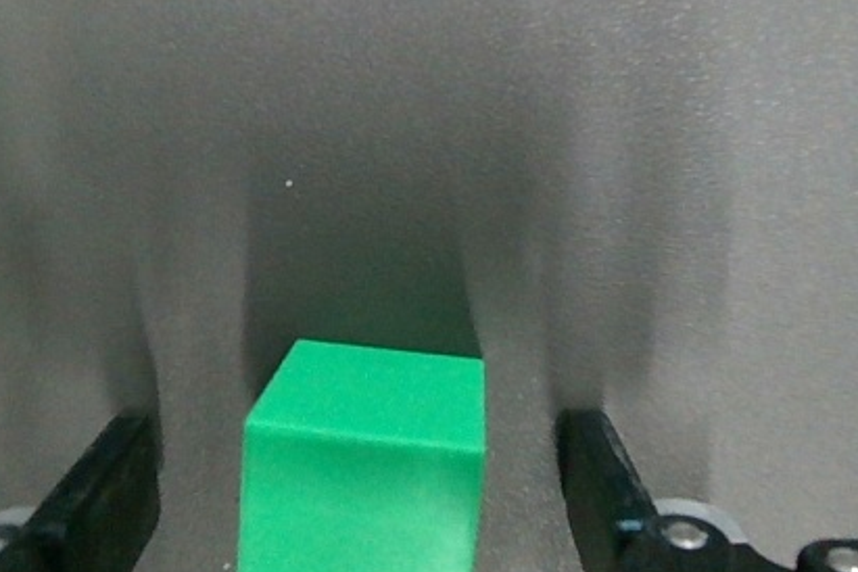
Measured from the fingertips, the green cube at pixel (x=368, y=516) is 4.9 cm away.
